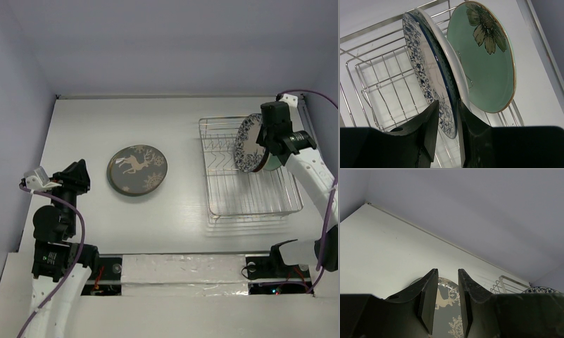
(1) Compute the distance from the fingertips to the green plate @ (x=483, y=69).
Solution: 117 millimetres
(2) Compute the distance from the fingertips to the blue-rimmed plate @ (x=418, y=59).
Solution: 180 millimetres
